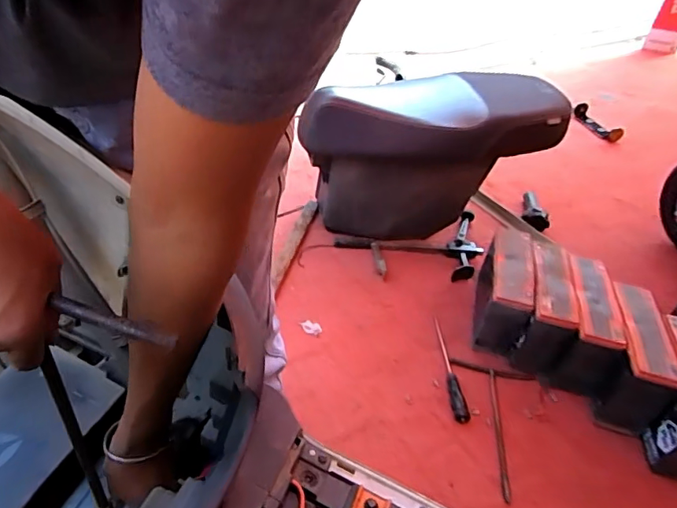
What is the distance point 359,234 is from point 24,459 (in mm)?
1165

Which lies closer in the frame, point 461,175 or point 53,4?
point 53,4

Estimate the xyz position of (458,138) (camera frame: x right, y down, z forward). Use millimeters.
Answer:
(329, -332, 1559)

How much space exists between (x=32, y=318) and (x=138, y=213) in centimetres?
7.6

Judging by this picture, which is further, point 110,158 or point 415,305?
point 415,305

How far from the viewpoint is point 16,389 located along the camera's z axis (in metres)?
0.515

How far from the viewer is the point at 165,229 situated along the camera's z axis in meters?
0.246

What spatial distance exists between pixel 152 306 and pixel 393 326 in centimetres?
106.7

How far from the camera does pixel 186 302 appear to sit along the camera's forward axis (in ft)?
0.882

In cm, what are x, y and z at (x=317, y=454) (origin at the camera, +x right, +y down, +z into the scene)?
(-2.7, 23.1, 58.7)

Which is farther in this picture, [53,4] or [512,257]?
[512,257]

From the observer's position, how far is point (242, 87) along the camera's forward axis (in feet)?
0.577

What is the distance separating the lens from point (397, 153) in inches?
61.96

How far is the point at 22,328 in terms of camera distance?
0.228 m

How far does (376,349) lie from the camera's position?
4.083ft

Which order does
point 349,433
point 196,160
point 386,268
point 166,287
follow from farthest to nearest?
point 386,268, point 349,433, point 166,287, point 196,160

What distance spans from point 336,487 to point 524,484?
1.980 ft

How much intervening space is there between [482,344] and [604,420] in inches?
10.35

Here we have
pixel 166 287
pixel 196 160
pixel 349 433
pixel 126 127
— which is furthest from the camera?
pixel 349 433

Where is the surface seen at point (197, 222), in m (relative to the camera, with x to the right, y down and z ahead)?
(-0.068, -0.015, 0.235)

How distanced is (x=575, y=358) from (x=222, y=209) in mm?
1155

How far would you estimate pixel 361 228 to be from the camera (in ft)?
5.063

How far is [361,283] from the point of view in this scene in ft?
4.606
